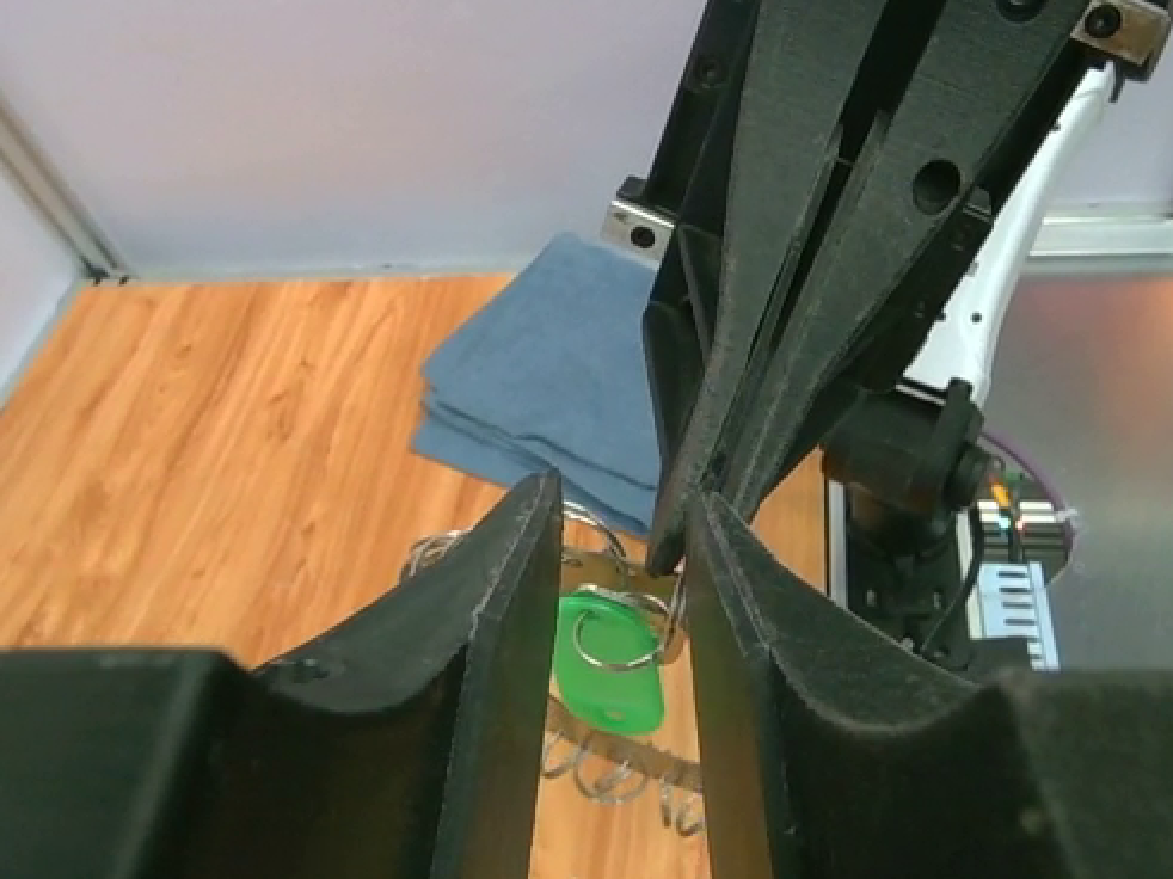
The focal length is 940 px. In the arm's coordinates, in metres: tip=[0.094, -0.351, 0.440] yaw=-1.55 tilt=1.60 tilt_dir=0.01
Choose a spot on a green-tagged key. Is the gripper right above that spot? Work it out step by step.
Green-tagged key: pixel (593, 693)
Spot straight below the gripper: (628, 541)
Gap right in the image ≈ -0.010 m
Gap up in the image ≈ -0.014 m
Image right, in the arm's axes = (cos(yaw), sin(yaw)) = (cos(-1.55), sin(-1.55)) = (0.021, -1.000)
Image up, in the arm's axes = (-sin(yaw), cos(yaw)) = (1.000, 0.021)
Move = gap right * image right + gap up * image up = -0.010 * (0.021, -1.000) + (-0.014) * (1.000, 0.021) = (-0.014, 0.010) m
New position = tip + move = (0.094, -0.351) + (-0.014, 0.010) = (0.080, -0.341) m
Length of the move = sqrt((-0.014)^2 + 0.010^2) = 0.017 m
Lined up (within 0.02 m)? 0.017 < 0.02, so yes
